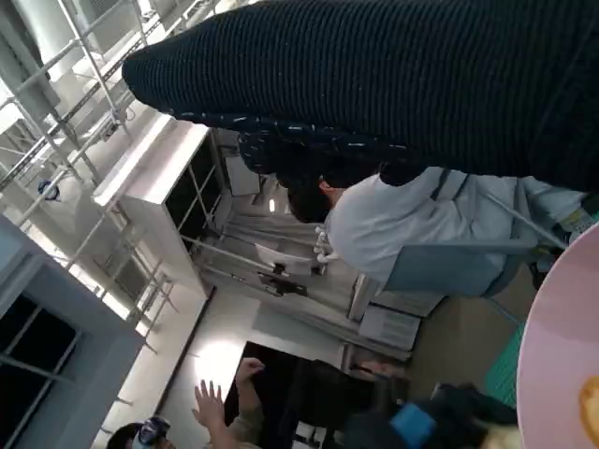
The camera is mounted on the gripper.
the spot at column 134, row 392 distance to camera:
4.1 m.
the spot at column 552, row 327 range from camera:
0.3 m.
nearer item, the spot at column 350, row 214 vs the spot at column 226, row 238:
The spot at column 350, row 214.
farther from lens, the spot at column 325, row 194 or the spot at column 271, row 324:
The spot at column 271, row 324.
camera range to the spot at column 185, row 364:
4.3 m.
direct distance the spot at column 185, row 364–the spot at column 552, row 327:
4.6 m.
